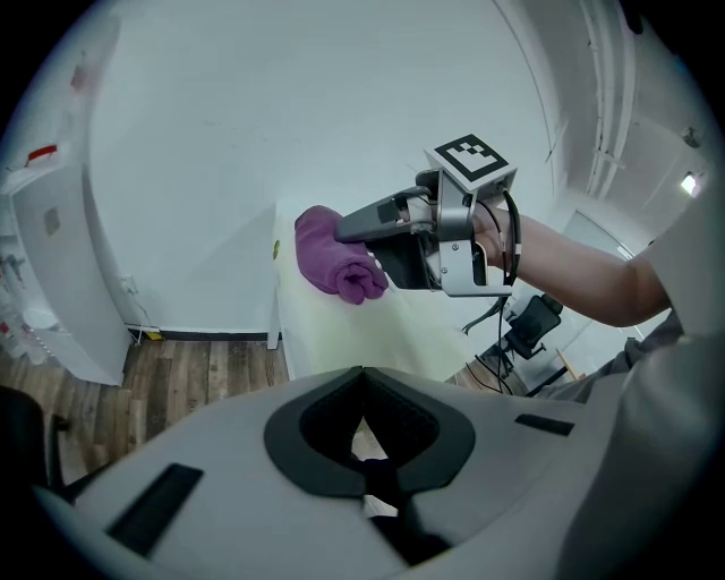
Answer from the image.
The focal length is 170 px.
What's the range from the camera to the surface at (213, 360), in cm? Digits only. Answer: 67.8
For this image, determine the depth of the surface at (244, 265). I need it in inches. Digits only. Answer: 23.2
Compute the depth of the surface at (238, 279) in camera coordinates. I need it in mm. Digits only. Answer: 613
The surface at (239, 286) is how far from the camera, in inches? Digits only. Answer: 25.0
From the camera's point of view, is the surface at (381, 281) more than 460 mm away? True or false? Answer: False.
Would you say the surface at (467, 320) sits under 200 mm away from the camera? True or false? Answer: False.
